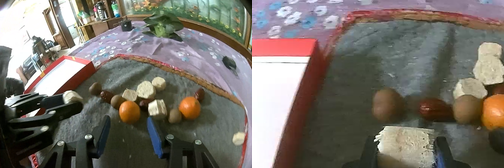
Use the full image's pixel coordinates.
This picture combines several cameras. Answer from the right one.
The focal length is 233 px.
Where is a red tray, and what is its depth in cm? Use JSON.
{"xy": [287, 129], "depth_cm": 13.3}
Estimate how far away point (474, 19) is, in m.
0.259
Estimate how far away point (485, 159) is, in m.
0.160
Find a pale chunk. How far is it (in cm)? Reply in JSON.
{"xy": [406, 148], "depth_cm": 10.5}
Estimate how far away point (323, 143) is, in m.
0.159
